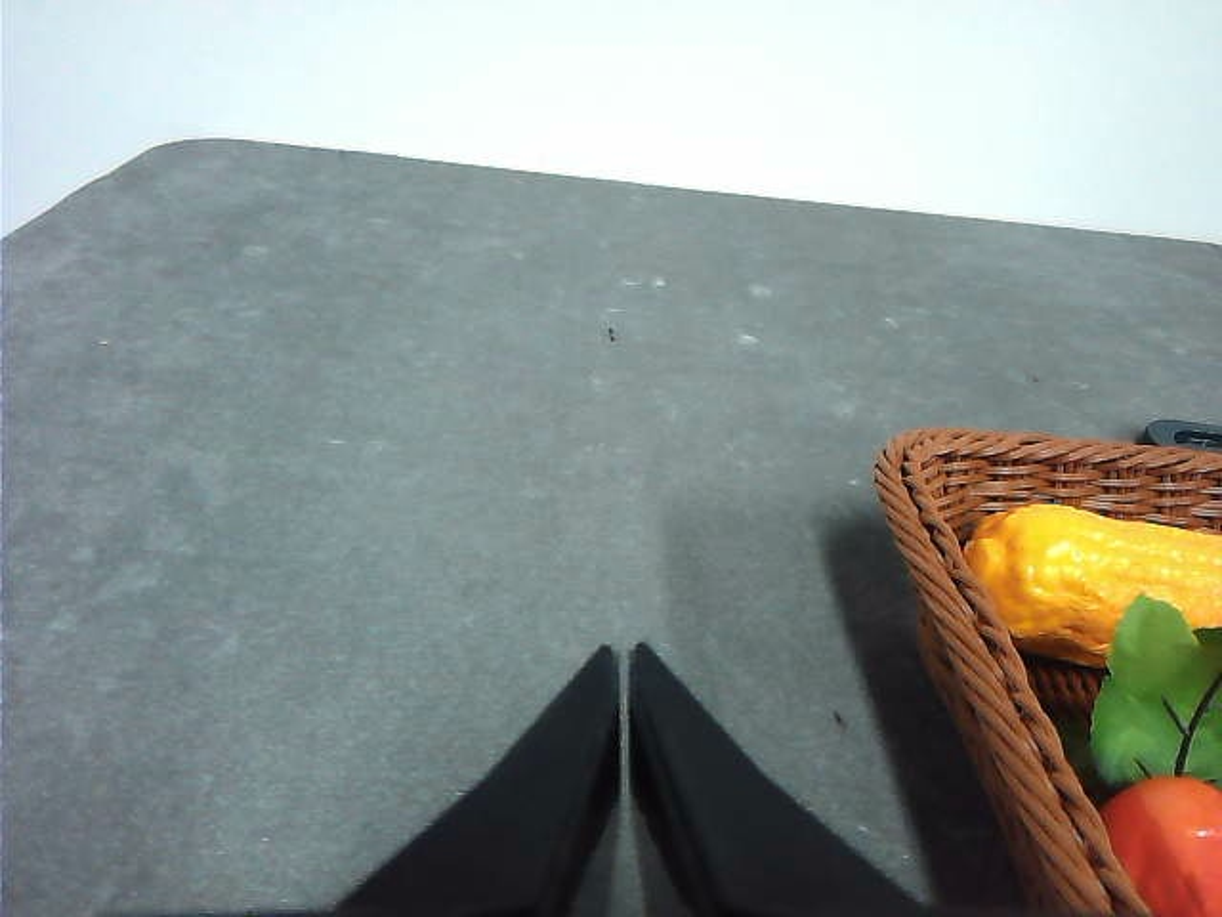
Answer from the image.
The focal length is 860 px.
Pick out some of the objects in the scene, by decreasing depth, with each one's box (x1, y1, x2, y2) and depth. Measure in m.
- black plastic object: [1140, 420, 1222, 451], 0.448 m
- brown wicker basket: [874, 428, 1222, 915], 0.292 m
- yellow corn: [964, 504, 1222, 667], 0.259 m
- green leaf: [1090, 596, 1222, 785], 0.220 m
- red tomato: [1102, 776, 1222, 917], 0.193 m

